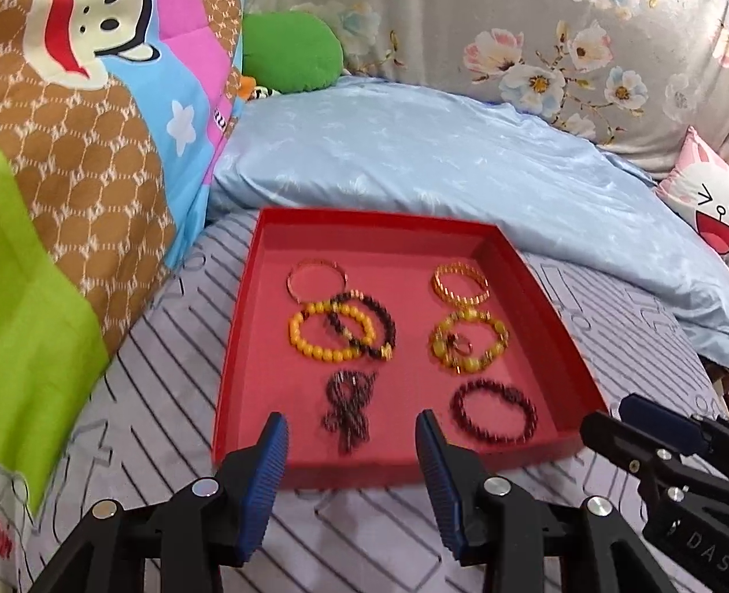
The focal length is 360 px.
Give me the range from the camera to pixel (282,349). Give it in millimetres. Estimated at 257 millimetres.
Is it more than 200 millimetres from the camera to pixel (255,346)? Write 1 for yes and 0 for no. 1
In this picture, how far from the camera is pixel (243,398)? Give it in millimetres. The depth is 221 millimetres.
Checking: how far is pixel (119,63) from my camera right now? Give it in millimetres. Depth: 229 millimetres.
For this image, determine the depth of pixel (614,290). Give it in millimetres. I'd say 399 millimetres.
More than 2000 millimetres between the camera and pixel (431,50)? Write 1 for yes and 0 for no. 0
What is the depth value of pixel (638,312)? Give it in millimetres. Its depth is about 376 millimetres.
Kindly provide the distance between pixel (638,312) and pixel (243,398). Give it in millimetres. Somewhere around 480 millimetres.
